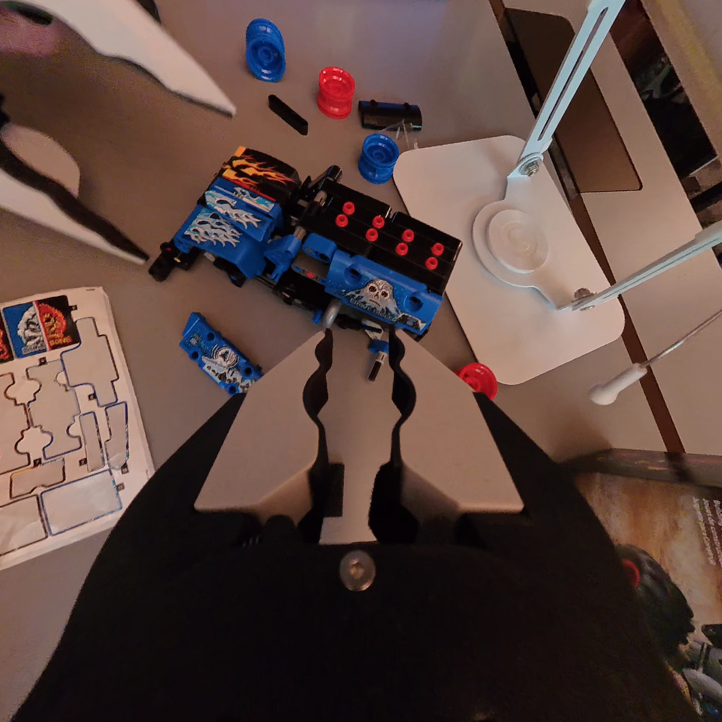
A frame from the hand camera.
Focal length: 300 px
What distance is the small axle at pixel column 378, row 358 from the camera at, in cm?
22

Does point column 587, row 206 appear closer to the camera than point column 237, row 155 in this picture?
No.

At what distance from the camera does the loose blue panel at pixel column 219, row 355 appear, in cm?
19

